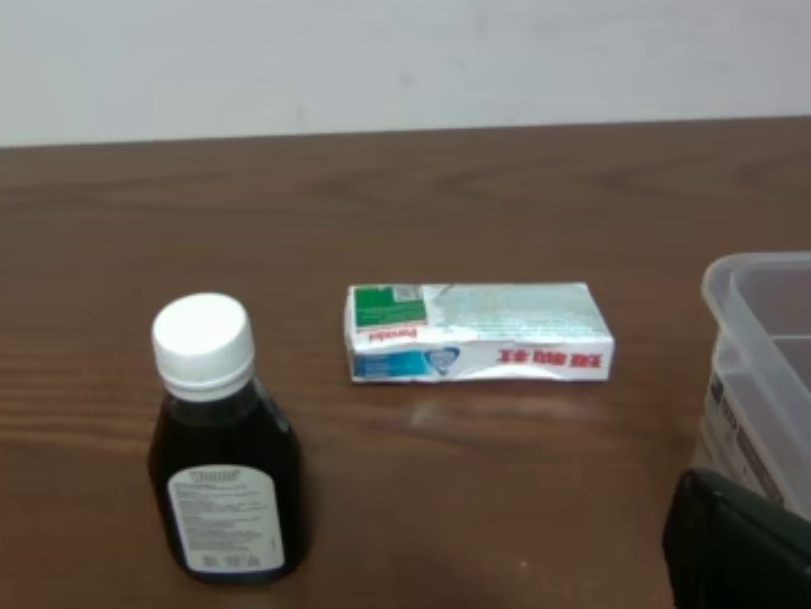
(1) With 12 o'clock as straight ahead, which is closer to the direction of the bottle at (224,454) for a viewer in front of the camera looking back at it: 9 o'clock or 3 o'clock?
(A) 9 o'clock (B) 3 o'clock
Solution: B
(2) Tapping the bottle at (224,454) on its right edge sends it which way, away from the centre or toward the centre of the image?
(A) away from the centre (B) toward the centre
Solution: A
